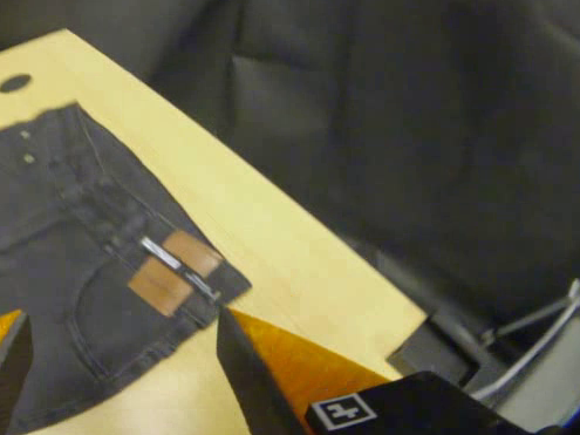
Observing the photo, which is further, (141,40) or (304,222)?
(141,40)

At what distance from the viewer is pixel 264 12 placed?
0.703m

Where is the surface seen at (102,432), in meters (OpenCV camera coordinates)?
(-0.091, 0.153, 0.175)

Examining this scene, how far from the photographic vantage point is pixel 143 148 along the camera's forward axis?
336mm

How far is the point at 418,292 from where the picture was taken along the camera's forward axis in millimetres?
1116

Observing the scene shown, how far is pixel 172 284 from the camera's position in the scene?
0.800 ft

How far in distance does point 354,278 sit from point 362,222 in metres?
0.806

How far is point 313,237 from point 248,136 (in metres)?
0.736

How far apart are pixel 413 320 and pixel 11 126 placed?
44.6cm

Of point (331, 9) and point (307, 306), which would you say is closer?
point (307, 306)

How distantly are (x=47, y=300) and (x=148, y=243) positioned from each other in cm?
8.8

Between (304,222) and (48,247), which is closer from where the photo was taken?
(48,247)

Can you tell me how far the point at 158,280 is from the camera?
24.3cm

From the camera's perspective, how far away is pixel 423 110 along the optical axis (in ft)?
2.461

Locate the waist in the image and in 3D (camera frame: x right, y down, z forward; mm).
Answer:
[145,237], at (-105, 18, 263)

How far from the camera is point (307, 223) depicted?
1.001 feet

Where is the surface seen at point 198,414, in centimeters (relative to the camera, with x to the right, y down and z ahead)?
(-4.0, 13.7, 19.9)

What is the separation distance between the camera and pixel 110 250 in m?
0.250
